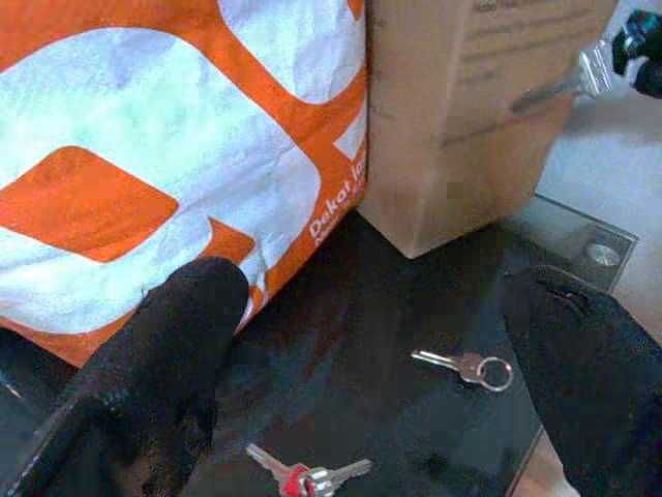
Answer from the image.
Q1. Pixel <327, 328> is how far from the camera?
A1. I'd estimate 336 millimeters.

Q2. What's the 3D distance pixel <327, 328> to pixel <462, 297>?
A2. Straight line: 120 millimeters.

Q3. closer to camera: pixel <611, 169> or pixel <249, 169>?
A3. Pixel <249, 169>.

